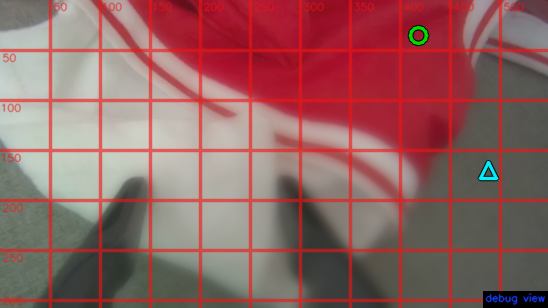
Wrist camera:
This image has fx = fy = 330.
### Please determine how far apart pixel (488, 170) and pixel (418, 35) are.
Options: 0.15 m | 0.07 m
0.07 m

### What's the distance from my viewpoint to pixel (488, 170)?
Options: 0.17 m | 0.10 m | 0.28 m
0.17 m

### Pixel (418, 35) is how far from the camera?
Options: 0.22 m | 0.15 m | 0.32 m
0.15 m

